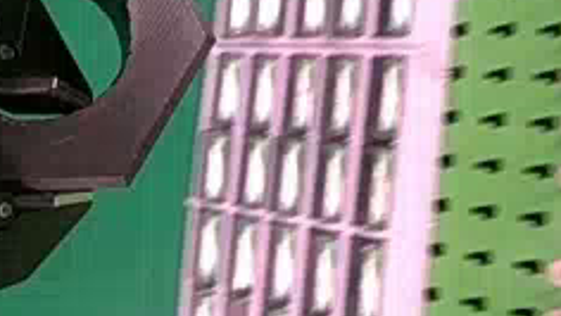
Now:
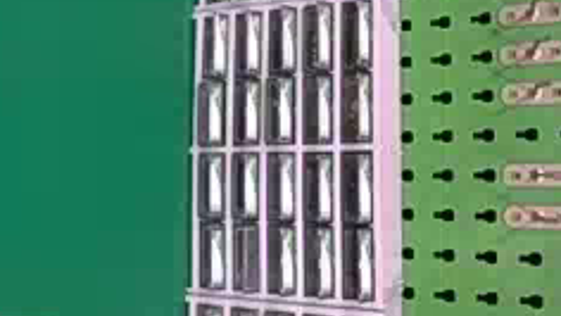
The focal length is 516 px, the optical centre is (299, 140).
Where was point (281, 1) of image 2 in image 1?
[304, 45]
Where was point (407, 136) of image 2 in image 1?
[443, 204]
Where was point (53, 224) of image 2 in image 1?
[0, 306]
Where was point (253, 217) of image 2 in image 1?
[246, 290]
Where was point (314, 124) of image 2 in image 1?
[322, 199]
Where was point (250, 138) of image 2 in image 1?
[252, 202]
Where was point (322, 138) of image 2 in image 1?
[329, 216]
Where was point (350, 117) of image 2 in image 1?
[364, 196]
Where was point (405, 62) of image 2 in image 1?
[448, 118]
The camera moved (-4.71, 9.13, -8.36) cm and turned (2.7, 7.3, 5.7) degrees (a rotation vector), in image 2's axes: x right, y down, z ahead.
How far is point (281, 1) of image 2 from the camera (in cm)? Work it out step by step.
In image 1: (304, 45)
Lens distortion: small
Without the rotation = (304, 45) rotated by (-2.7, -7.3, -5.7) degrees = (230, 73)
Parallax in y = 73 − 1 = 72 px
Pixels from centre = 73 − 140 = -67 px
Depth = (focal length × move down − pixels from centre × move ahead) ÷ parallax = (516 × 9.13 − (-67) × (-8.36)) ÷ 72 = (4711.08 − 560.12) ÷ 72 = 4150.96 ÷ 72 = 57.7 cm
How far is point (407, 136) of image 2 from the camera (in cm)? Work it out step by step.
In image 1: (443, 204)
Lens distortion: small
Without the rotation = (443, 204) rotated by (-2.7, -7.3, -5.7) degrees = (382, 216)
Parallax in y = 216 − 136 = 80 px
Pixels from centre = 216 − 140 = 76 px
Depth = (focal length × move down − pixels from centre × move ahead) ÷ parallax = (516 × 9.13 − 76 × (-8.36)) ÷ 80 = (4711.08 − (-635.36)) ÷ 80 = 5346.44 ÷ 80 = 66.8 cm
